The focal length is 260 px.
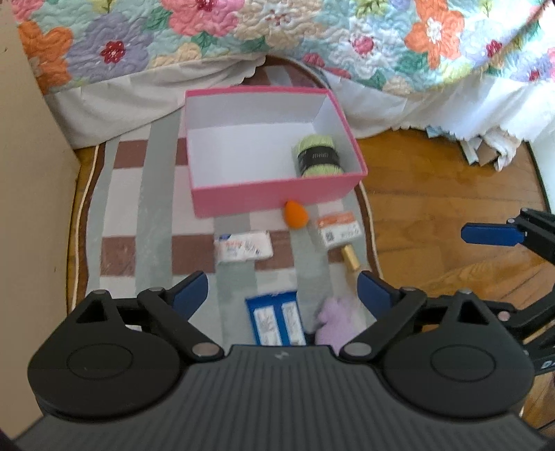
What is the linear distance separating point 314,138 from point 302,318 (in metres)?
0.316

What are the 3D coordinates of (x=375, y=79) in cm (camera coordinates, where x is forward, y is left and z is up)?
(43.7, -19.0, 27.2)

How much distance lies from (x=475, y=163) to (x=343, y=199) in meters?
0.664

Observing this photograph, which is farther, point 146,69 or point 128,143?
point 128,143

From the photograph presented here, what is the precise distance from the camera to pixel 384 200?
21.50 inches

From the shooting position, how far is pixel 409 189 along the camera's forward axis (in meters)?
0.582

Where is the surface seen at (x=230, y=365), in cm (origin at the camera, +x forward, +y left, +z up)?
(5.5, 1.2, -3.6)

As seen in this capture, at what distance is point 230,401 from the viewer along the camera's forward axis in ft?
0.144

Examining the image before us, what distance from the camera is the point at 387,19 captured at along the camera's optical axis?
307 mm

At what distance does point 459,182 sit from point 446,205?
0.139m

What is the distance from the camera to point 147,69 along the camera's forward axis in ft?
1.263

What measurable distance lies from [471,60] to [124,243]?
744 millimetres

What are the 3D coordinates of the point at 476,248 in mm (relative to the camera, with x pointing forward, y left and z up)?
(582, -564, -87)

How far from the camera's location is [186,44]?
390mm

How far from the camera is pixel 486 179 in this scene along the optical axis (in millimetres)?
737

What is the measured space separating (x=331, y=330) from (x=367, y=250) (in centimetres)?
17.8

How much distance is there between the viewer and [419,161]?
63.8 centimetres

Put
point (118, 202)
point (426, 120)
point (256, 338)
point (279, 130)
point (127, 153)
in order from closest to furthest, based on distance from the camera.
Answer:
point (256, 338) < point (118, 202) < point (127, 153) < point (279, 130) < point (426, 120)

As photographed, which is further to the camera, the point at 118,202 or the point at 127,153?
the point at 127,153

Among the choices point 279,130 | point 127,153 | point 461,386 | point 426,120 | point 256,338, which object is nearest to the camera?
point 461,386

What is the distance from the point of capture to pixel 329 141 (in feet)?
1.514

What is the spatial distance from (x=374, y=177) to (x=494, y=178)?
0.676m
